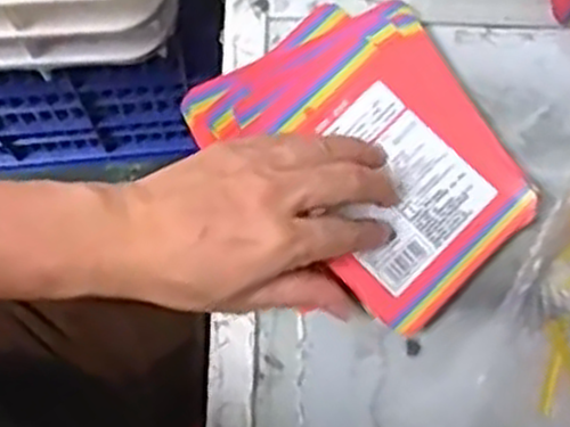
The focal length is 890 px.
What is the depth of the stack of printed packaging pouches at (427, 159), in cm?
50.9
